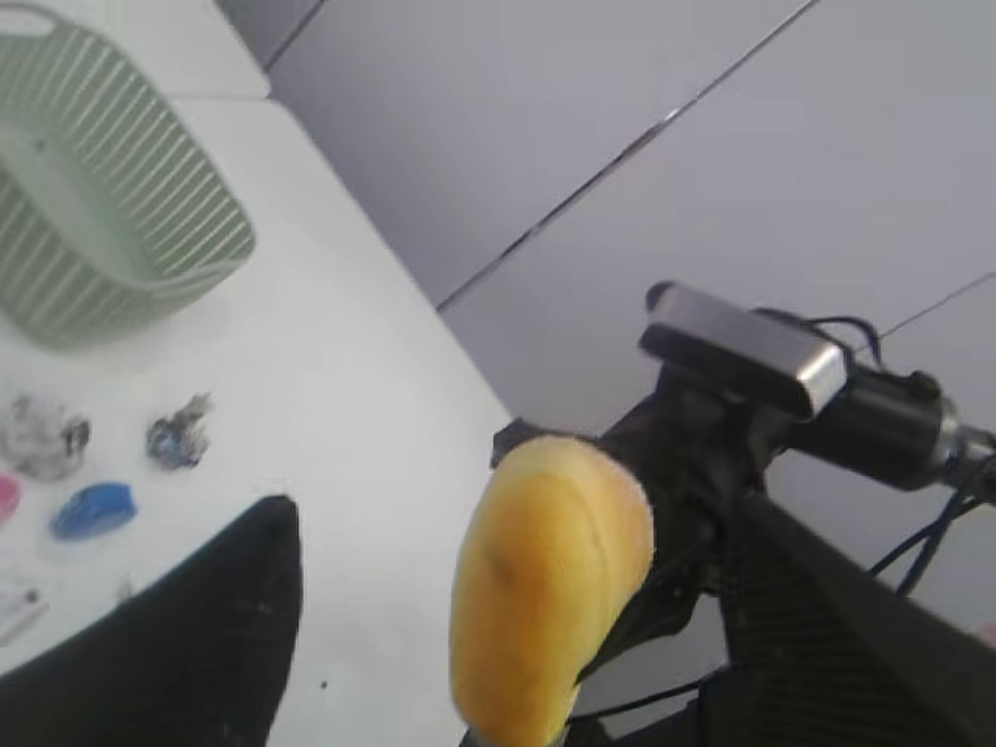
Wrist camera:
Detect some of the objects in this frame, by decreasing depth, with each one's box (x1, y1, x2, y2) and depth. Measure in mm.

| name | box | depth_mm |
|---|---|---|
| green plastic basket | [0, 3, 255, 347] | 599 |
| crumpled grey object | [146, 394, 213, 470] | 510 |
| crumpled grey object | [0, 395, 92, 481] | 433 |
| blue plastic object | [50, 482, 137, 542] | 425 |
| white plastic wrapper | [0, 554, 48, 647] | 402 |
| pink object | [0, 475, 20, 526] | 393 |

